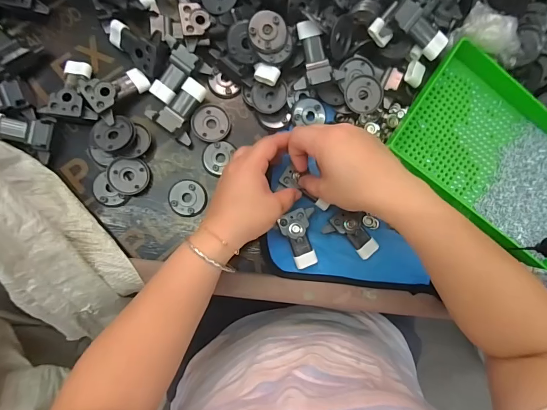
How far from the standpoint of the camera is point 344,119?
1.375 ft

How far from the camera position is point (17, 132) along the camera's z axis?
1.357 feet

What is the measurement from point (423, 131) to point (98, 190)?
1.227 feet

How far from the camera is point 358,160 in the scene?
30.2 centimetres

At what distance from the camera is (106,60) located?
0.43 meters

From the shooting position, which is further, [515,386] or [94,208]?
[94,208]

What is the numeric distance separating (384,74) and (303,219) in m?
0.19

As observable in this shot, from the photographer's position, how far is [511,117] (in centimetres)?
40.7

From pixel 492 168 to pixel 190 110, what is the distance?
1.171ft

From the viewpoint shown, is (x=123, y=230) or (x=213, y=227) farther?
(x=123, y=230)

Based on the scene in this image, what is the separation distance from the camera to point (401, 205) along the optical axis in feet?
0.97

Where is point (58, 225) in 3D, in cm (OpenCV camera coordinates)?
(-22.3, 2.3, 38.2)

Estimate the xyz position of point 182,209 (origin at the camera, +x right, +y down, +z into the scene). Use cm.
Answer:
(-10.1, 0.6, 40.6)

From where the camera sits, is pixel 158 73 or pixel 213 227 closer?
pixel 213 227

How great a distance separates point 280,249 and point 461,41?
0.30 meters

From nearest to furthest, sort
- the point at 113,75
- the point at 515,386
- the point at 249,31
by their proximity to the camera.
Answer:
the point at 515,386, the point at 249,31, the point at 113,75

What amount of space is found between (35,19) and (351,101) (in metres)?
0.36

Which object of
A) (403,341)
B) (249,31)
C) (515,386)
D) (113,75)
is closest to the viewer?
(515,386)

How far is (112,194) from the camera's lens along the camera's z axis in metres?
0.41

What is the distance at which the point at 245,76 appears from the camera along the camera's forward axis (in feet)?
1.36

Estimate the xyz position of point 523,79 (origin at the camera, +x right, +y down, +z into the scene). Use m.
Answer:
(0.302, -0.150, 0.412)

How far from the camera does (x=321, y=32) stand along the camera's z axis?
38.1cm

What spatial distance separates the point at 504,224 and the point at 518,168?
6.9 cm
